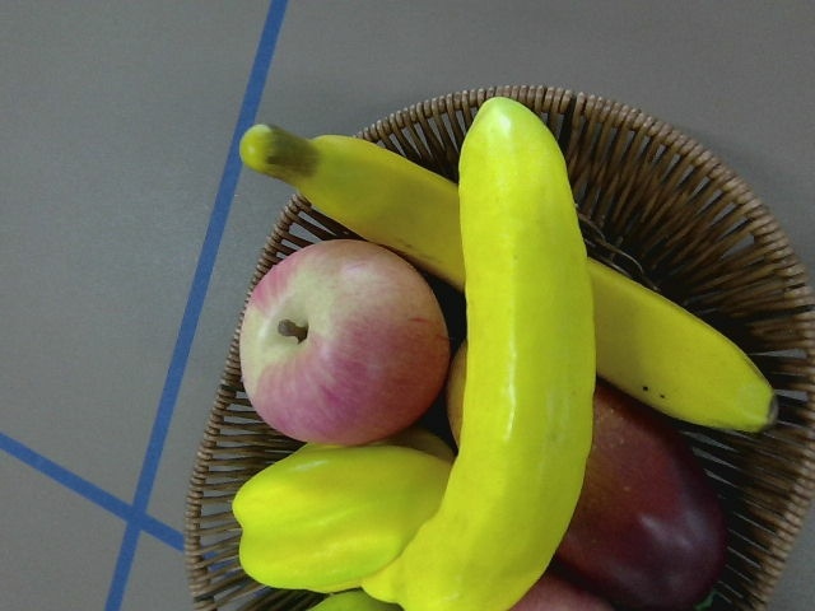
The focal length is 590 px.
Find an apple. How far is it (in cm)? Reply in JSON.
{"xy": [344, 337], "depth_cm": 20.7}
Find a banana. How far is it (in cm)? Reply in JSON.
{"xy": [660, 353], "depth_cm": 20.1}
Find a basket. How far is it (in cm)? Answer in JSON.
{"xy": [669, 217], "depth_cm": 23.1}
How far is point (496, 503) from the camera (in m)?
0.173
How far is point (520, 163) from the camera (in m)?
0.193
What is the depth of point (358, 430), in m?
0.216
